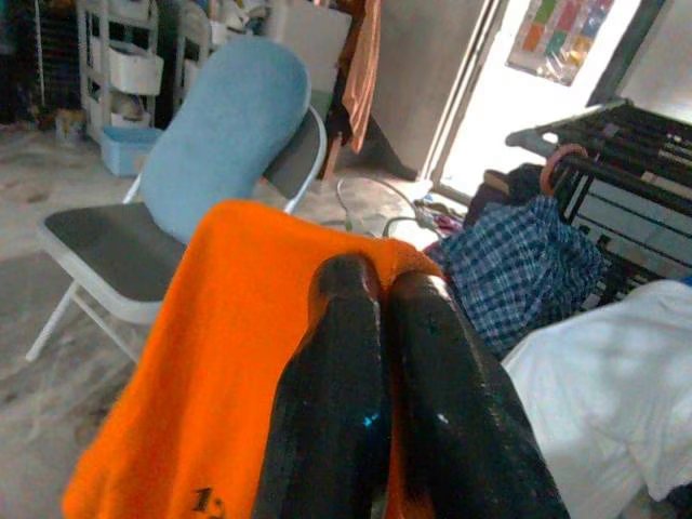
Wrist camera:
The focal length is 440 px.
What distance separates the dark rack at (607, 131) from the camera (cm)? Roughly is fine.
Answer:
72 centimeters
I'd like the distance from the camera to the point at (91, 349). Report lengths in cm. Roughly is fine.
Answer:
109 centimeters
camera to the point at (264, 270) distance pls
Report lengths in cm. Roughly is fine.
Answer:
13 centimeters
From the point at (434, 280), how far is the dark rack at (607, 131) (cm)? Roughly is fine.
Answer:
79 centimeters
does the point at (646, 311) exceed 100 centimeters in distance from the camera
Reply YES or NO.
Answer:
NO
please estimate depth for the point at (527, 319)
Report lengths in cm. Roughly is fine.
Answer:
58 centimeters
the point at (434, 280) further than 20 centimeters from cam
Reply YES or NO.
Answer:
NO
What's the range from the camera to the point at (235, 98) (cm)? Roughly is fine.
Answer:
91 centimeters
